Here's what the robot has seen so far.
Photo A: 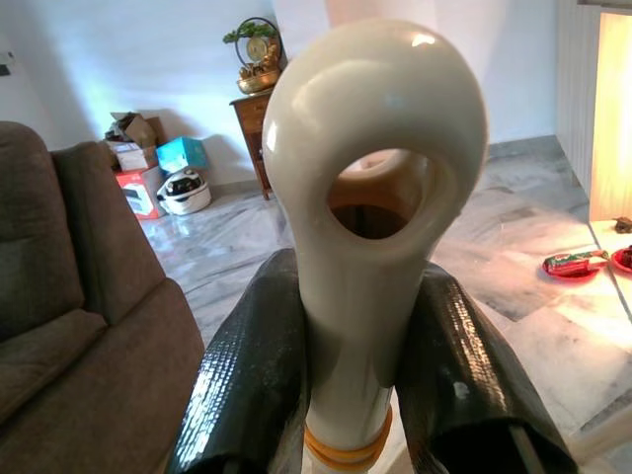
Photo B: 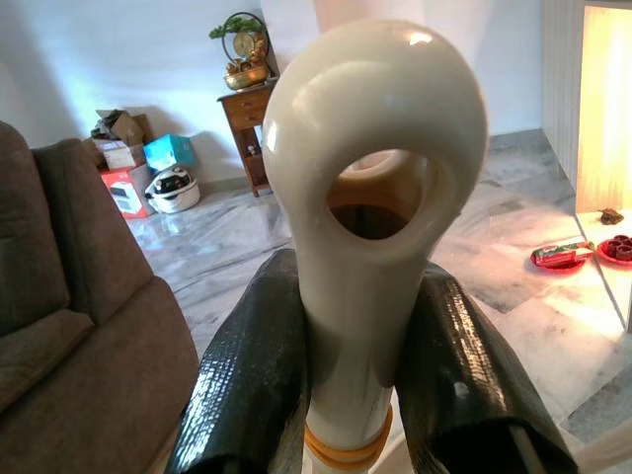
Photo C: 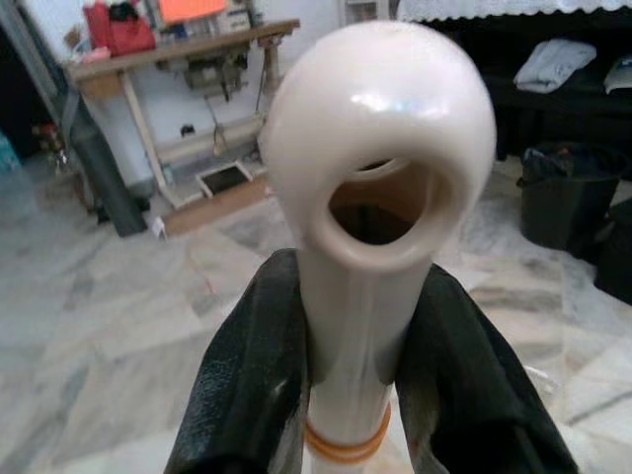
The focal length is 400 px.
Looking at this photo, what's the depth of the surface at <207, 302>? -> Approximately 129.9 cm.
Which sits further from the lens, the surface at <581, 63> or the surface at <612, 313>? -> The surface at <581, 63> lies farther out.
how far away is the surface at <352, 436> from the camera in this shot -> Looks like 9.7 cm.
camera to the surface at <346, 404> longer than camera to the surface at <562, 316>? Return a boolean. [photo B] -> false
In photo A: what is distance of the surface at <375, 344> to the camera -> 7.1 cm.
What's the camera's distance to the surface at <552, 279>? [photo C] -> Maybe 114.8 cm.
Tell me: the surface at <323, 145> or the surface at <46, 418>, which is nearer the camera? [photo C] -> Pretty sure it's the surface at <323, 145>.
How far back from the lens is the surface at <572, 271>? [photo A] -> Depth: 126.5 cm.
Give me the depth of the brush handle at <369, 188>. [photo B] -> It's 6.8 cm away.
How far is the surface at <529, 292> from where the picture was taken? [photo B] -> Around 123.9 cm.
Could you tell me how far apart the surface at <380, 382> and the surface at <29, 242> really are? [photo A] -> The distance is about 88.5 cm.
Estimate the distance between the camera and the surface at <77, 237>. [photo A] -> Estimated at 82.1 cm.
